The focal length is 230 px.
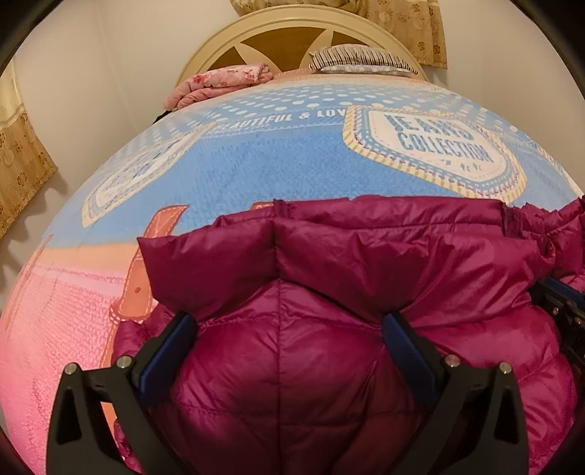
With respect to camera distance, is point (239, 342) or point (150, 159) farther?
point (150, 159)

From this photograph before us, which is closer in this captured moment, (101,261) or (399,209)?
(399,209)

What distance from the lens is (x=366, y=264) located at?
92mm

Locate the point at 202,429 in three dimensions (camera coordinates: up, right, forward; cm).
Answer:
(-7.7, -3.6, 6.7)

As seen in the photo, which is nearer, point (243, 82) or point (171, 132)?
point (171, 132)

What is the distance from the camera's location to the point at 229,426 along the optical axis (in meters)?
0.069

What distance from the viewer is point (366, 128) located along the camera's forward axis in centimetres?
29.6

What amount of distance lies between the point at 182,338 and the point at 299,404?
59 millimetres

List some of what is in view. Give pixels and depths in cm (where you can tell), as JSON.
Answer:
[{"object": "folded pink floral blanket", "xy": [219, 84], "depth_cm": 81.4}, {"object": "striped pillow", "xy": [361, 59]}, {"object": "cream headboard", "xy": [285, 33]}]

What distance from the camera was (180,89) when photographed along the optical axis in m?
0.823

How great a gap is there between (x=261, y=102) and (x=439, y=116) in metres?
0.444

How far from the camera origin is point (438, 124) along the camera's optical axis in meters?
0.298

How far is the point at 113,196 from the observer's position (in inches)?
12.20

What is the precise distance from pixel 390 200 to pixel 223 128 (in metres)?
0.404

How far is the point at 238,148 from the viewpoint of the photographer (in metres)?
0.303

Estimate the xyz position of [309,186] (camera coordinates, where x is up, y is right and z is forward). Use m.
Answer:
(0.060, 0.023, 0.210)

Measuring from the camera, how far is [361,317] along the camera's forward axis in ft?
0.326

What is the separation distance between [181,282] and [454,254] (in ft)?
0.429
